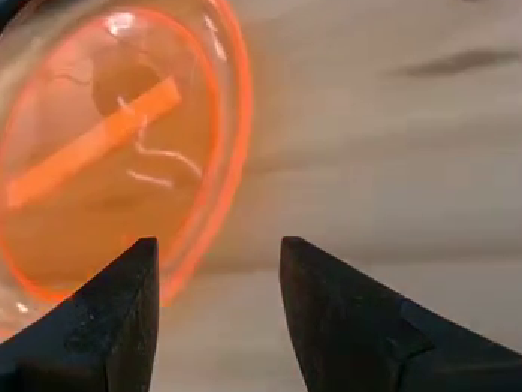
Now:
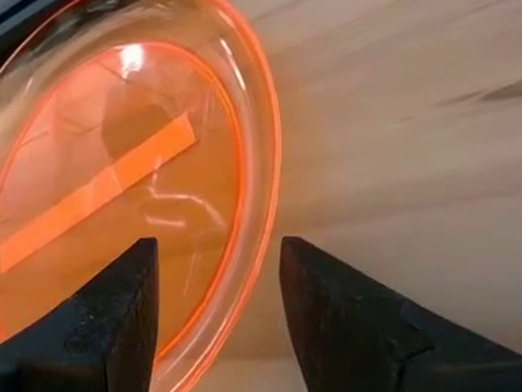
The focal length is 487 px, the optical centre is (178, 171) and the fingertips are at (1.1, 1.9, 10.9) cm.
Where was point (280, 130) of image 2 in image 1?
[251, 94]
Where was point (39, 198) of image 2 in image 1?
[42, 145]
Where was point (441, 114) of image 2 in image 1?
[386, 83]
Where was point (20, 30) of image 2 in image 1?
out of view
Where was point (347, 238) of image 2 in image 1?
[304, 181]
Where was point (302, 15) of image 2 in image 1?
out of view
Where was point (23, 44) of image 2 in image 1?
[26, 7]
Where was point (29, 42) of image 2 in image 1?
[34, 7]
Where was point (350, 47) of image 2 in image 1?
[309, 25]
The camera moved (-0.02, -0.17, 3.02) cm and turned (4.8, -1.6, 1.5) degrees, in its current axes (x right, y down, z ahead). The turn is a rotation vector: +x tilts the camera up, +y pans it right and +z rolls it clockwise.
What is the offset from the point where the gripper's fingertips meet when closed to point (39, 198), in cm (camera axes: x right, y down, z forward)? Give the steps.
Match in image 1: (42, 145)
Lens distortion: small
With the camera's turn undone = (42, 145) rotated by (-4.8, 1.6, -1.5) degrees = (57, 189)
Parallax in x = 57 − 39 = 18 px
Pixels from centre = 57 − 178 = -121 px
Depth = (focal length × move right − pixels from centre × move ahead) / parallax = (487 × (-0.02) − (-121) × 3.02) / 18 = (-9.74 − (-365.42)) / 18 = 355.68 / 18 = 19.8 cm
Right of the camera = (x − centre x) × depth / focal length = (39 − 178) × 19.8 / 487 = -5.7 cm
Down from the camera = (y − centre y) × depth / focal length = (198 − 171) × 19.8 / 487 = 1.1 cm
Offset = (right, down, depth) − fingertips = (-5.7, 1.1, 19.8) − (1.1, 1.9, 10.9) = (-6.8, -0.8, 8.9) cm
Between the fingers? no
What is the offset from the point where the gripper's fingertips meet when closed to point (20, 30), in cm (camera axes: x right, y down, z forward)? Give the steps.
Match in image 1: out of view, so can't triangulate
Depth by eye ≈ 21.7 cm
Right of the camera = (x − centre x) × depth / focal length = (20 − 178) × 21.7 / 487 = -7.0 cm
Down from the camera = (y − centre y) × depth / focal length = (30 − 171) × 21.7 / 487 = -6.3 cm
Offset = (right, down, depth) − fingertips = (-7.0, -6.3, 21.7) − (1.1, 1.9, 10.9) = (-8.1, -8.2, 10.8) cm
Between the fingers? no
